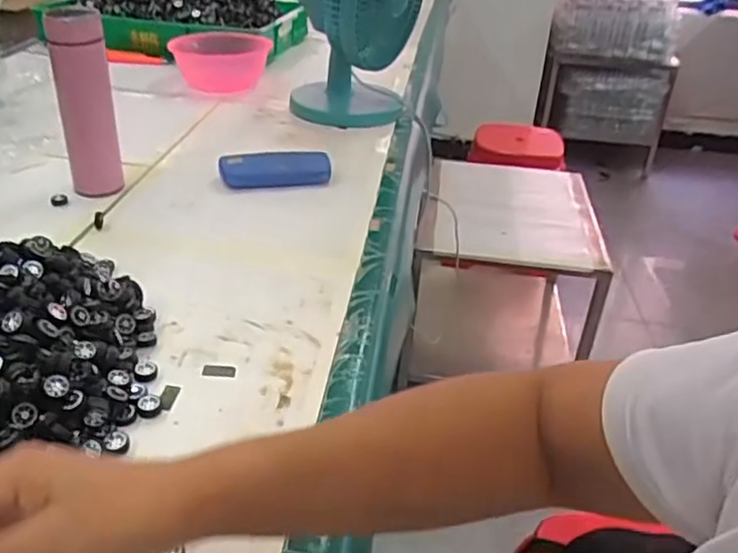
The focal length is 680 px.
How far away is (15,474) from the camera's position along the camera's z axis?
306 millimetres

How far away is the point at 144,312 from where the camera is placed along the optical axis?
0.616 meters

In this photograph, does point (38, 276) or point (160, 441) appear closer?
point (160, 441)

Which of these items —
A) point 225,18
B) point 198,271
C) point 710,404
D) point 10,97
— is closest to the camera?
point 710,404

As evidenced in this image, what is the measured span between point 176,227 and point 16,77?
460 millimetres

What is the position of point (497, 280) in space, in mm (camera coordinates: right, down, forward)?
(352, 9, 1887)

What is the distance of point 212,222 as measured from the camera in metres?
0.818

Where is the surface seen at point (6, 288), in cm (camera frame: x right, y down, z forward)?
(-29.4, 0.9, 53.1)

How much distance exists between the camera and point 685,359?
321 mm

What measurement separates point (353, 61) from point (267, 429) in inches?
29.43

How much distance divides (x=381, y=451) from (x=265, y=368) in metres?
0.240

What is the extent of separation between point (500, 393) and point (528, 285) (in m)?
1.559

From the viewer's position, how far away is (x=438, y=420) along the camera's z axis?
0.381 m

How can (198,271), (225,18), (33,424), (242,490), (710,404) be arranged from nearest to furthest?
(710,404), (242,490), (33,424), (198,271), (225,18)

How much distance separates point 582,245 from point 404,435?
118.1cm

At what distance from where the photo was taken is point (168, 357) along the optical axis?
1.919ft

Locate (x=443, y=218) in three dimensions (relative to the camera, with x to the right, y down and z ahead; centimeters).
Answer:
(15.3, -12.0, 140.9)

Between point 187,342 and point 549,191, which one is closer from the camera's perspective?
point 187,342

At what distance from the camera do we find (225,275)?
2.259 ft

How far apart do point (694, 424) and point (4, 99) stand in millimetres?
1064

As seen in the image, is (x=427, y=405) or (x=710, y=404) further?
(x=427, y=405)

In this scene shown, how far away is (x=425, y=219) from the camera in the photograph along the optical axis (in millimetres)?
1395

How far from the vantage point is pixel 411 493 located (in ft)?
1.247
